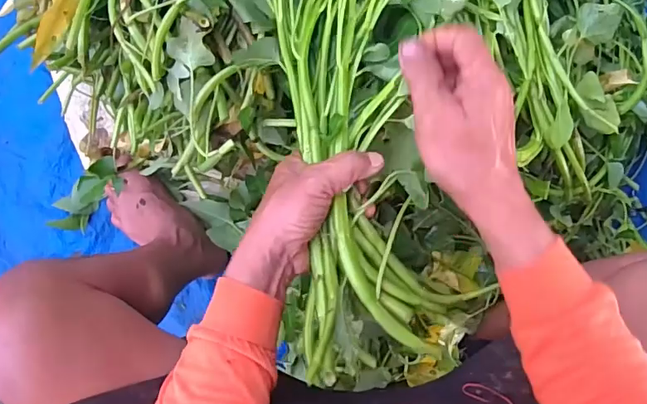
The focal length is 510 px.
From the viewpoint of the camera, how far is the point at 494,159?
13.37 inches

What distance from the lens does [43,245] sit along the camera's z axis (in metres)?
0.767

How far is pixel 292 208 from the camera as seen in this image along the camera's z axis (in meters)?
0.425

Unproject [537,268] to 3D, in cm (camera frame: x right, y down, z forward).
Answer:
(15.2, 4.6, 34.1)

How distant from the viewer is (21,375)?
1.038 feet

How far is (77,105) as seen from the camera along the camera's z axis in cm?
74.5

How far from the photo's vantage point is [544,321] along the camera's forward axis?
336mm

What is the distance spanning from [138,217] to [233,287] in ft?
1.299

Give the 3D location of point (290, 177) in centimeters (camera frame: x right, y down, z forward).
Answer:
(-2.9, -2.1, 44.2)

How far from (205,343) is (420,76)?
0.258m

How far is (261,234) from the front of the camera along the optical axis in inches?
16.69

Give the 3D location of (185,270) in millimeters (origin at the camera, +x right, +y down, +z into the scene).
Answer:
(-185, 88, 660)

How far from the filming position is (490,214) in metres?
0.351

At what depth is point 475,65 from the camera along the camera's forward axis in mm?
343
